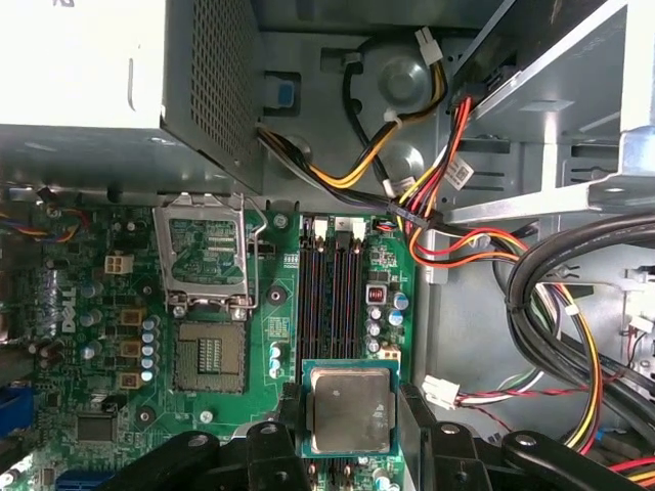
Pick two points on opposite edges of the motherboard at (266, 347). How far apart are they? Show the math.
Physical span ~ 21.7 cm
Opposite edges: (29, 349), (411, 346)
Span in the image = sqrt((411 - 29)**2 + (349 - 346)**2) = 382 px
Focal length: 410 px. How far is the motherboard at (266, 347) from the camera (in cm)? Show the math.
Distance from the camera = focal length * physical span / span in the image = 410 * 21.7 / 382 = 23.3 cm
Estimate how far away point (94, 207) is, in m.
0.232
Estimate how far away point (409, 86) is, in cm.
24.4
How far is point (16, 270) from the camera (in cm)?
23.0
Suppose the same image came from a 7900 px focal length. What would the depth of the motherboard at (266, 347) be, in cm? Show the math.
Distance from the camera = focal length * physical span / span in the image = 7900 * 21.7 / 382 = 448.8 cm
